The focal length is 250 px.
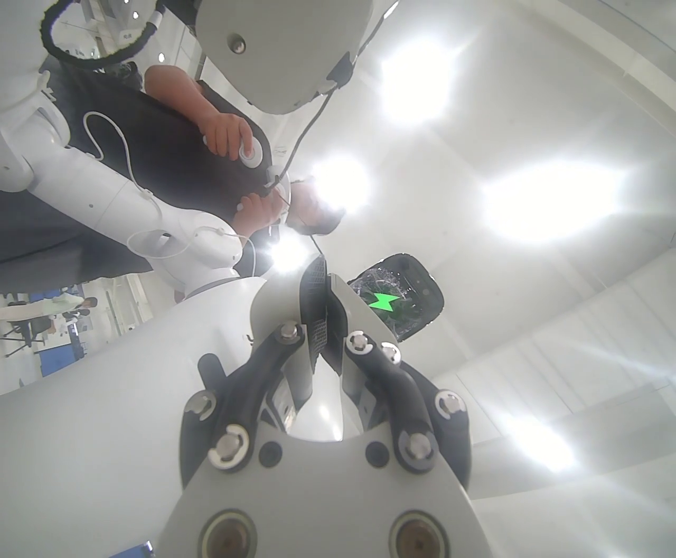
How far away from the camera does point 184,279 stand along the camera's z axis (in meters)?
0.449

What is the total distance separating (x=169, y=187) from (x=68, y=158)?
35.2 cm

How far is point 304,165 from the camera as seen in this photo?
172.34 inches

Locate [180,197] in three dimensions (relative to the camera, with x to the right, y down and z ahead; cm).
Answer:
(-42.0, -23.2, 70.6)

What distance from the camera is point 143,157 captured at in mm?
638

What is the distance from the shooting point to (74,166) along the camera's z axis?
0.355 metres

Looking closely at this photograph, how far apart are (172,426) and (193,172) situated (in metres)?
0.680

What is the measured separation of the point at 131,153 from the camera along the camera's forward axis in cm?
62.5

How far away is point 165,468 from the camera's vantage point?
8.90 inches

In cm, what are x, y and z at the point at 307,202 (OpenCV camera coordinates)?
(-8.3, -30.0, 99.7)

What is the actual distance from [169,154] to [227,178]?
0.516ft

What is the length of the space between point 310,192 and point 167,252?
66.9 cm

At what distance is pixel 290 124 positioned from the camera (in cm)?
403.5

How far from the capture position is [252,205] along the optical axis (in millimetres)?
728
